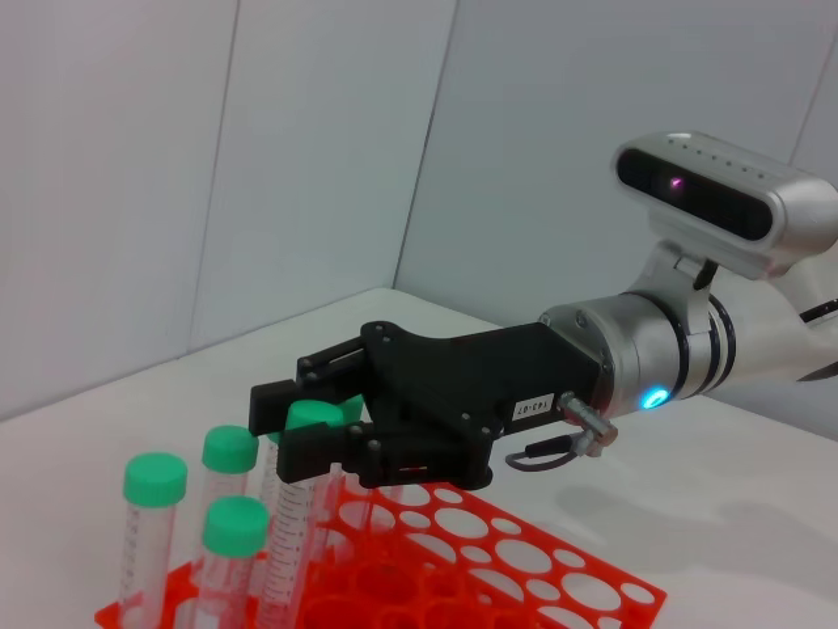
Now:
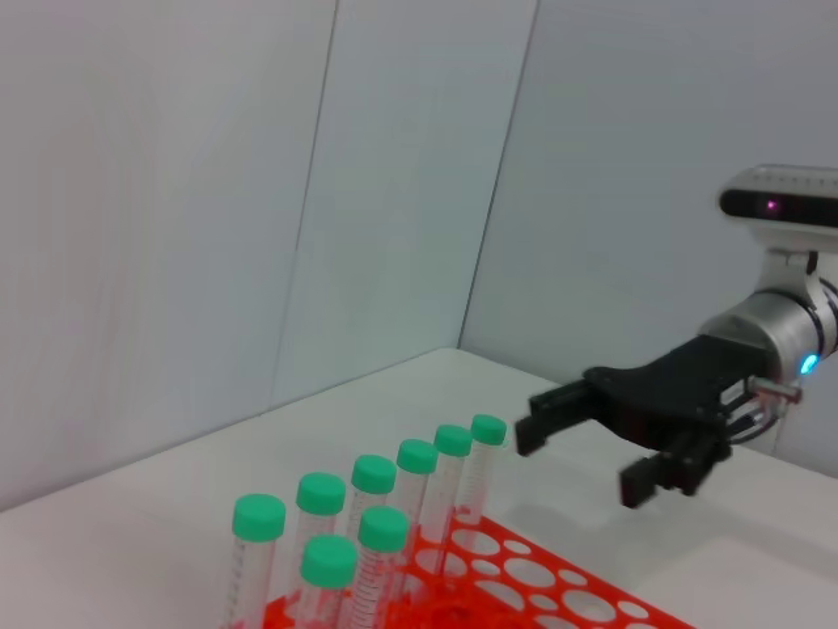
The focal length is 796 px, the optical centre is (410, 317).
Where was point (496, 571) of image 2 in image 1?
[426, 523]
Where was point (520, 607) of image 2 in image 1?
[452, 560]
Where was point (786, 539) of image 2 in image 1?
[717, 478]
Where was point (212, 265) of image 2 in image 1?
[117, 197]
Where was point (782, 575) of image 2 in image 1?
[713, 515]
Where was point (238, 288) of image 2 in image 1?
[149, 224]
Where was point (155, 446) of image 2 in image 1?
[58, 395]
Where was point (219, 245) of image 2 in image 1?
[124, 175]
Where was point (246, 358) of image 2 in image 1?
[161, 300]
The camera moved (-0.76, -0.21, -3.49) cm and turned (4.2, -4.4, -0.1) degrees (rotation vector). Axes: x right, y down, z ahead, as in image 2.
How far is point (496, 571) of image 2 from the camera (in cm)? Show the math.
Same point in image 1: (426, 523)
Lens distortion: small
Without the rotation = (426, 523) rotated by (-4.2, 4.4, 0.1) degrees = (488, 588)
Disparity in y = 588 − 571 = 17 px
Pixels from centre = 588 − 317 = 271 px
Depth = (focal length × move down − pixels from centre × move ahead) / disparity = (796 × (-0.21) − 271 × (-3.49)) / 17 = (-167.16 − (-945.79)) / 17 = 778.63 / 17 = 45.8 cm
